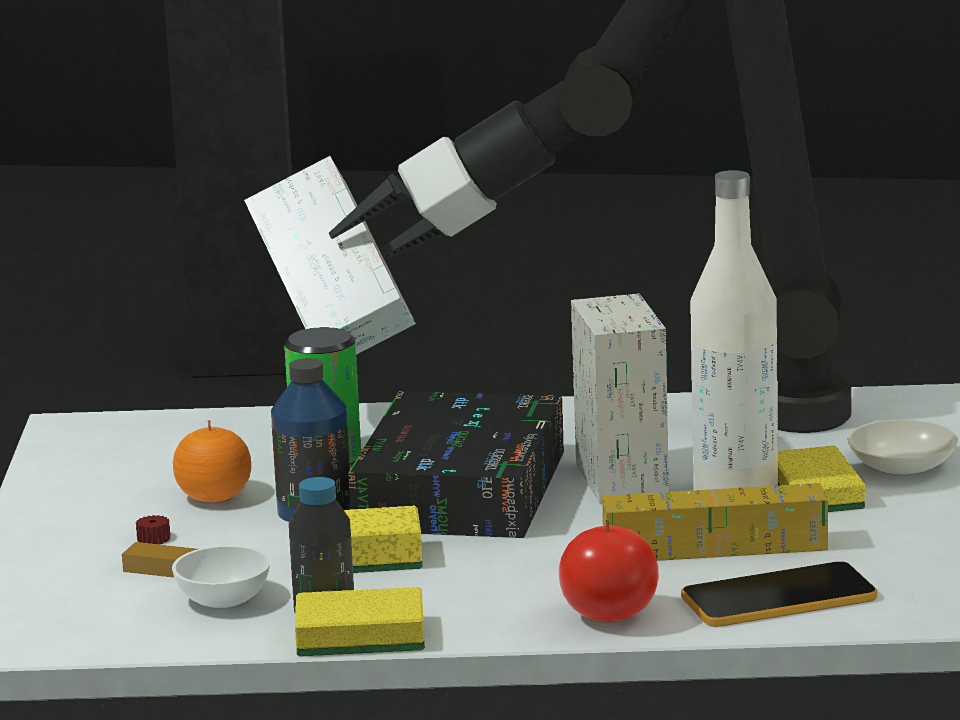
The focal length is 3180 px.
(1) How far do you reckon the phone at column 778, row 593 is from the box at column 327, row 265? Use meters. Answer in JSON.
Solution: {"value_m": 0.61}
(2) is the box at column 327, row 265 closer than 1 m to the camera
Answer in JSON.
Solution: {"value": false}
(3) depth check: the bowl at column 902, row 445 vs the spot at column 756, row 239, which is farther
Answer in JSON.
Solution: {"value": "spot at column 756, row 239"}
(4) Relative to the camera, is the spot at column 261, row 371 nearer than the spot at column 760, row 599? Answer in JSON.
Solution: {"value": false}
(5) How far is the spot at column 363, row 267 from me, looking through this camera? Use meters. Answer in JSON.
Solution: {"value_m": 3.01}
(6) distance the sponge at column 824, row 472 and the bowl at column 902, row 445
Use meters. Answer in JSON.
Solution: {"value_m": 0.14}
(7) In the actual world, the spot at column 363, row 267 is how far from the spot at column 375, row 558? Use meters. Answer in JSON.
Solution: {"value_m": 0.38}
